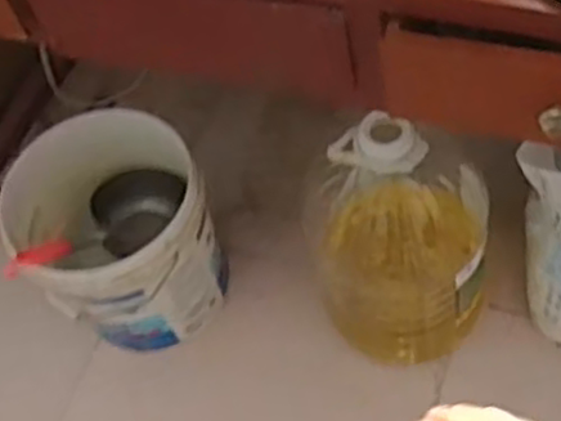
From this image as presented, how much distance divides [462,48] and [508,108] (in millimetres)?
79

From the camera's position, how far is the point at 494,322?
1465 mm

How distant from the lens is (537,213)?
1280mm

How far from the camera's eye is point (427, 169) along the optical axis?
1.170 metres

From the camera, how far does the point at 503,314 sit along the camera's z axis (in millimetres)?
1462

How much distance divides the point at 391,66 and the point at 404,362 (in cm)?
72.7

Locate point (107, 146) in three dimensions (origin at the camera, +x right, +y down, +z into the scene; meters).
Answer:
(-0.260, -0.101, 1.390)

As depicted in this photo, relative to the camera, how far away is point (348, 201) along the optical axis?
3.931 feet

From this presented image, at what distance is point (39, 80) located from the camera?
1.743 metres

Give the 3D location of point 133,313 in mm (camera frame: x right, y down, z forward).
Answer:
(-221, 156, 1405)

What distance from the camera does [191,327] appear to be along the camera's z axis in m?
1.534

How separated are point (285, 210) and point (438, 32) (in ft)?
2.699

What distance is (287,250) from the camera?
1.611 m

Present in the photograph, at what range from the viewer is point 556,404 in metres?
1.446

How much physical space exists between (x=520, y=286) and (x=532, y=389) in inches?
6.81

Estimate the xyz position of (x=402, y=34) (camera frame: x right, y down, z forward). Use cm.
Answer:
(11.9, -17.2, 83.9)

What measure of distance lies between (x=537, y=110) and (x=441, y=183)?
0.330 m
